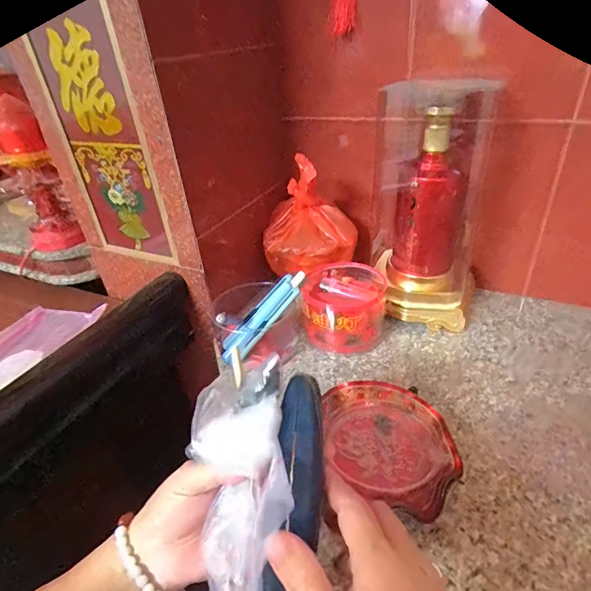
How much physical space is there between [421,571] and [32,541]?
430 millimetres

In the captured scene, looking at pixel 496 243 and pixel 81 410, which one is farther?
pixel 496 243

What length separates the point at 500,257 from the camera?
0.589 meters

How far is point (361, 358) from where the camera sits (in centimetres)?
53.5

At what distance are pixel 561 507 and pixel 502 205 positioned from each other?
0.364 m

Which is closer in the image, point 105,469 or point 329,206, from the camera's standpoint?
point 105,469

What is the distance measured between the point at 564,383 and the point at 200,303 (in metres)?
0.471

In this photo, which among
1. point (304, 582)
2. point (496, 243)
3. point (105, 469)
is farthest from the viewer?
point (496, 243)

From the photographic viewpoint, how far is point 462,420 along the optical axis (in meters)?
0.444

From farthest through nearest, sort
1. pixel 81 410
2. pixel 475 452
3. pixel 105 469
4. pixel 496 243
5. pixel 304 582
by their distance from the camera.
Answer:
pixel 496 243, pixel 105 469, pixel 81 410, pixel 475 452, pixel 304 582

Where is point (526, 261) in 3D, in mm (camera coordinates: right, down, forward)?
(342, -50, 595)

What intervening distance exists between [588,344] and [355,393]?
0.330 meters

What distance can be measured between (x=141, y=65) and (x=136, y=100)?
3.4 centimetres

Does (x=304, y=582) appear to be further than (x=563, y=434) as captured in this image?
No

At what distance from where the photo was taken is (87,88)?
0.465 meters

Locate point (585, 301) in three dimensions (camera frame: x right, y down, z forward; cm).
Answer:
(43.0, 0.9, 59.7)

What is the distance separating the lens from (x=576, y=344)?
526mm

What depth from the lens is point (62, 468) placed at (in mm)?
449

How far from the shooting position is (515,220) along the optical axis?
21.89 inches

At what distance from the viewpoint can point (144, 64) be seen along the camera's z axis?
0.414m

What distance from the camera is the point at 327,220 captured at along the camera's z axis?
1.921 ft

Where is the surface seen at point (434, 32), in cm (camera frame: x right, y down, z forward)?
(18.1, -34.2, 52.4)

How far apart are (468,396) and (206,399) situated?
0.327m
